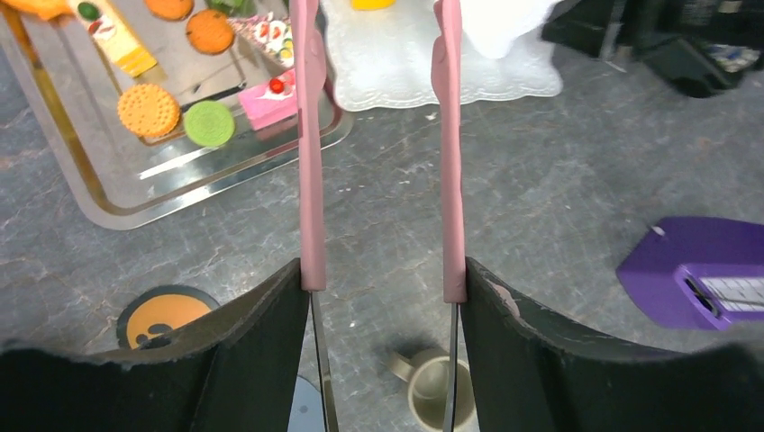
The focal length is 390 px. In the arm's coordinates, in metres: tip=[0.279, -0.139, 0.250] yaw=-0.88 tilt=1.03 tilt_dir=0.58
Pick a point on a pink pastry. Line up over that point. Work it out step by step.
Pink pastry: at (268, 101)
Where the gripper would land: (339, 268)
Offset right in the image: about -0.067 m
Offset up in the image: about 0.148 m
Image right, in the arm's axes = (cos(yaw), sin(yaw)) = (cos(-0.88), sin(-0.88)) = (0.637, -0.771)
Image up, in the arm's axes = (-sin(yaw), cos(yaw)) = (0.771, 0.637)
Move = offset right * image right + offset up * image up = -0.067 * (0.637, -0.771) + 0.148 * (0.771, 0.637) = (0.071, 0.146) m
Target = tip + move = (0.279, -0.139) + (0.071, 0.146) = (0.350, 0.007) m
Length of the move = sqrt(0.071^2 + 0.146^2) = 0.162 m
Lined up before the move (within 0.02 m)? 0.162 >= 0.02, so no
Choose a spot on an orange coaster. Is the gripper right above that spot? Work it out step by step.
Orange coaster: at (170, 305)
Where the gripper would land: (339, 268)
Offset right in the image: about -0.151 m
Offset up in the image: about -0.032 m
Image right, in the arm's axes = (cos(yaw), sin(yaw)) = (cos(-0.88), sin(-0.88)) = (0.637, -0.771)
Image up, in the arm's axes = (-sin(yaw), cos(yaw)) = (0.771, 0.637)
Move = offset right * image right + offset up * image up = -0.151 * (0.637, -0.771) + (-0.032) * (0.771, 0.637) = (-0.121, 0.096) m
Target = tip + move = (0.279, -0.139) + (-0.121, 0.096) = (0.158, -0.043) m
Length of the move = sqrt((-0.121)^2 + 0.096^2) = 0.154 m
Lined up (within 0.02 m)? 0.154 >= 0.02, so no
